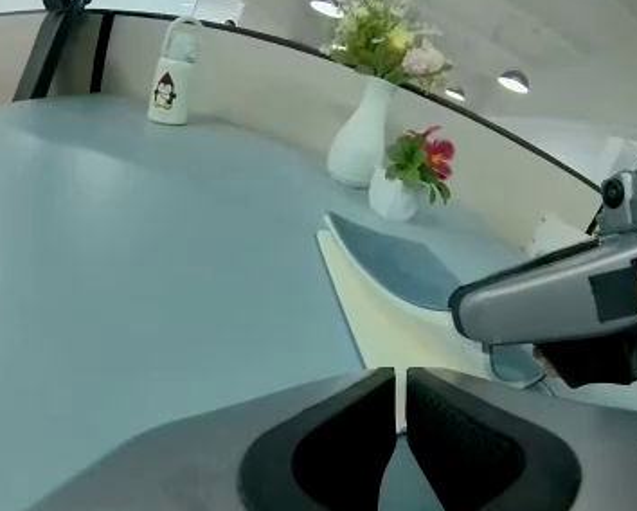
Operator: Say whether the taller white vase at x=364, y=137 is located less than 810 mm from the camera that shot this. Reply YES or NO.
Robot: YES
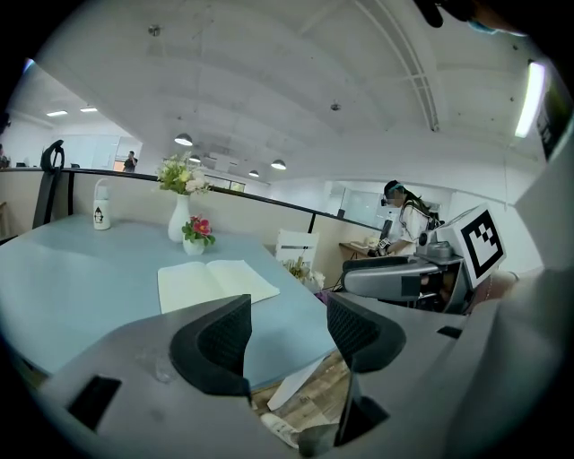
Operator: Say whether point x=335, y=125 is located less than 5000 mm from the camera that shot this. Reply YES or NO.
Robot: YES
